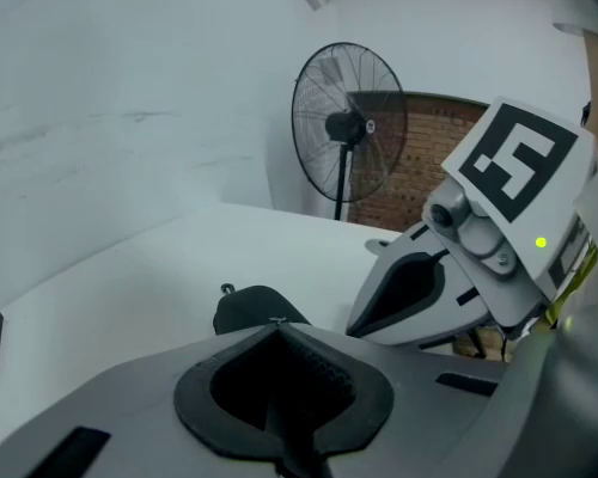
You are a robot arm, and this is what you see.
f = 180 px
Question: distance camera the surface at (294, 289)
Answer: The camera is 9.1 inches from the surface at (294, 289).

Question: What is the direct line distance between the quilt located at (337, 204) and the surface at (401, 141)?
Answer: I can't answer that: there isn't a quilt in the photo.

Question: In the actual world, the surface at (361, 96) is how far from the surface at (218, 116)?
Answer: 28.5 inches or so.

Question: how far away is the surface at (150, 326) from the case located at (245, 308)
Answer: Somewhere around 5.2 inches.

